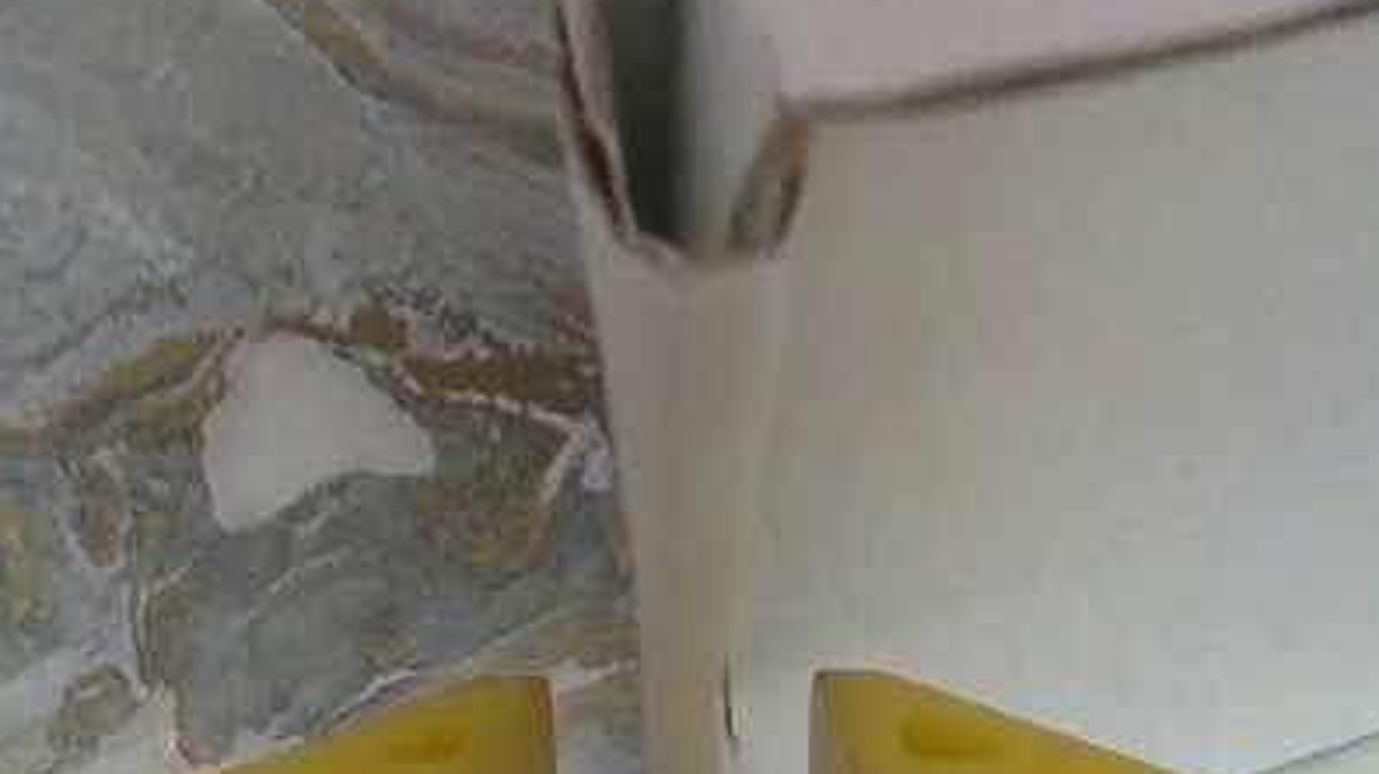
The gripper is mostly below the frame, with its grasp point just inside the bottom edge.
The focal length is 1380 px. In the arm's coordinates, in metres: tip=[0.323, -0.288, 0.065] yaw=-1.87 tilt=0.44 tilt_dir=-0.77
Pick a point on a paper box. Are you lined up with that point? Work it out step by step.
Paper box: pixel (1167, 176)
Spot straight below the gripper: (580, 553)
Error right in the picture ≈ 0.057 m
Error up in the picture ≈ 0.037 m
Picture right, in the arm's axes = (cos(yaw), sin(yaw)) = (cos(-1.87), sin(-1.87)) = (-0.295, -0.956)
Picture up, in the arm's axes = (-sin(yaw), cos(yaw)) = (0.956, -0.295)
Move = error right × picture right + error up × picture up = 0.057 × (-0.295, -0.956) + 0.037 × (0.956, -0.295) = (0.019, -0.065) m
New position = tip + move = (0.323, -0.288) + (0.019, -0.065) = (0.342, -0.353) m
Length of the move = √(0.019² + (-0.065)²) = 0.068 m
Lined up (within 0.02 m)? 0.068 ≥ 0.02, so no
